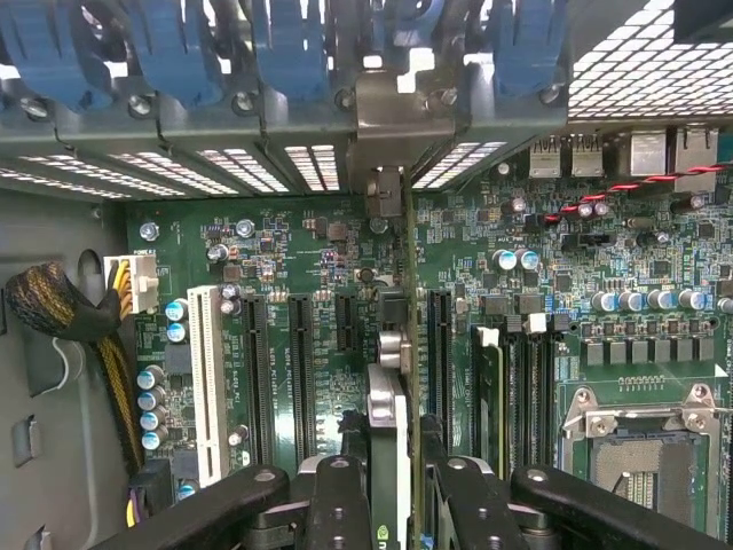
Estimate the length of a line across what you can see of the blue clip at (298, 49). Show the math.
Real span ≈ 1.2 cm
Edges: (257, 53), (324, 47)
Apparent span = sqrt((324 - 257)^2 + (53 - 47)^2) = 67 px
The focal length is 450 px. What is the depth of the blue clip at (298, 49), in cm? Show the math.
Depth = focal length * real span / apparent span = 450 * 1.2 / 67 = 8.1 cm
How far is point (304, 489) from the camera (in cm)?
9.8
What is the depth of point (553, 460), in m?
0.210
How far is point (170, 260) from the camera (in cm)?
19.9
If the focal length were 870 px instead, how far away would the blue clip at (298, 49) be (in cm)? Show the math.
Depth = focal length * real span / apparent span = 870 * 1.2 / 67 = 15.6 cm
